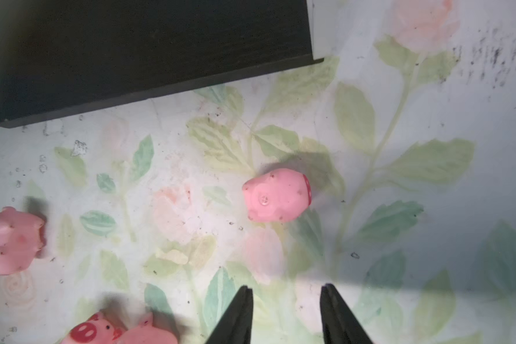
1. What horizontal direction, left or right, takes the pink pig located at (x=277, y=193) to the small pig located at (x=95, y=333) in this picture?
left
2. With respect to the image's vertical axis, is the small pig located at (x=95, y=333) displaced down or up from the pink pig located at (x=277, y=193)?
down
